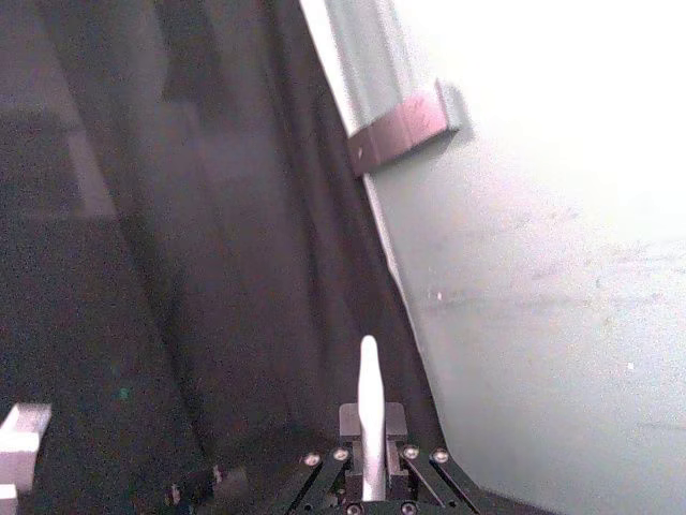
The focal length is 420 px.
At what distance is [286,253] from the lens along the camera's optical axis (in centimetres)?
89.6

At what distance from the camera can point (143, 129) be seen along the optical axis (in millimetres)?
790

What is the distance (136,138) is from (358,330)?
1.916 ft

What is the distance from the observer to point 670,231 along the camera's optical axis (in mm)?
547

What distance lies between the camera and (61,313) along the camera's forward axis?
71.5 centimetres

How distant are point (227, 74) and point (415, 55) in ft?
1.244

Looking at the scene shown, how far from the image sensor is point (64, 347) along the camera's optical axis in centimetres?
71.5

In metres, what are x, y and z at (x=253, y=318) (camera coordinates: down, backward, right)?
(0.123, -0.870, -0.183)

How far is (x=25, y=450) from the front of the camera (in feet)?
0.946

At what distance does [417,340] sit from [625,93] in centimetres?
59.4

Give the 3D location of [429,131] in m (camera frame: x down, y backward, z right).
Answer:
(-0.226, -0.752, 0.155)

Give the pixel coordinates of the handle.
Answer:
(369, 412)

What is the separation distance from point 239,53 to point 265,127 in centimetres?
16.0

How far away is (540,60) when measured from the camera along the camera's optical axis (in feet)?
2.030

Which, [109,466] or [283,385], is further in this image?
[283,385]

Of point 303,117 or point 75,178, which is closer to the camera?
point 75,178

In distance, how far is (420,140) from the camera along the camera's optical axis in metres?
0.770

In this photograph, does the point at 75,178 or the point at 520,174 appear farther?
the point at 75,178
